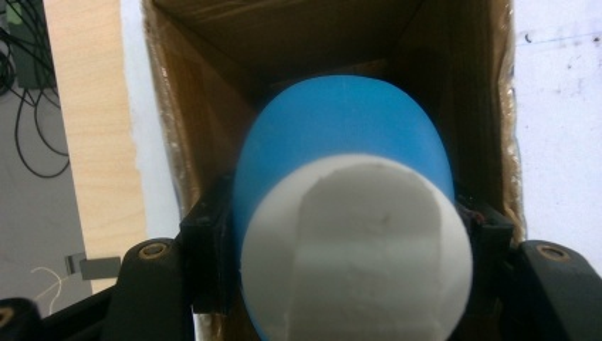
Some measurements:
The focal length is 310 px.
What's the z-distance of the surface at (464, 155) from the camera?
1. 18.1 centimeters
2. 8.5 centimeters
3. 38.5 centimeters
2. 8.5 centimeters
Estimate the distance between the camera and the surface at (54, 134).
1. 50.8 centimeters
2. 92.6 centimeters
3. 169.0 centimeters
2. 92.6 centimeters
Estimate the distance that separates the surface at (54, 134) and the surface at (110, 137).
1. 51.0 centimeters
2. 148.0 centimeters
3. 252.1 centimeters
4. 86.9 centimeters
4. 86.9 centimeters
